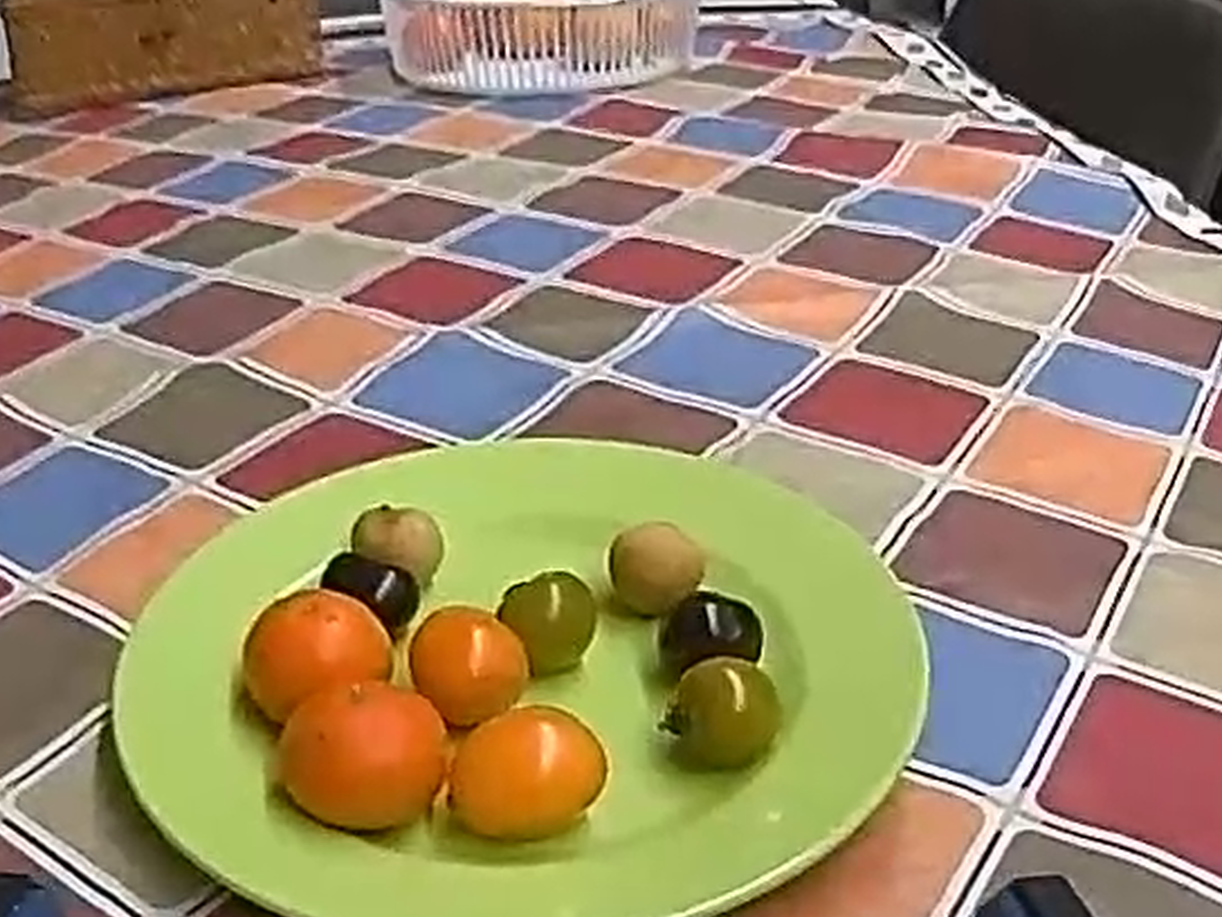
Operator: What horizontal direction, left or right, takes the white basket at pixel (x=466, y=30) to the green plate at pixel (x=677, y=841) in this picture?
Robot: Right.
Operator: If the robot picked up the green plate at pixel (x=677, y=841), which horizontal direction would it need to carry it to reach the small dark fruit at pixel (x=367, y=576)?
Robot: Left.
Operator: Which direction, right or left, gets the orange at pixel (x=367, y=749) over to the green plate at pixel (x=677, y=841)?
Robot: Right.
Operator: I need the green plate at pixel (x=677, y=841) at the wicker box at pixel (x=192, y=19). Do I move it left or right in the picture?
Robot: Left.
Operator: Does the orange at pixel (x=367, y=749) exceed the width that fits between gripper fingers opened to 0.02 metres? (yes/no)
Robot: Yes.
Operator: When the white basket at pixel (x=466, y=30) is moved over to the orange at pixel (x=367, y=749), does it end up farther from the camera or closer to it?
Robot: Closer.
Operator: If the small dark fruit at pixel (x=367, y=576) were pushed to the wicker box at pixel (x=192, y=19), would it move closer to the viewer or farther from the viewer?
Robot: Farther.
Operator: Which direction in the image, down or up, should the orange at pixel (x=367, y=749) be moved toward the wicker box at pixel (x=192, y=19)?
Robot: Up.
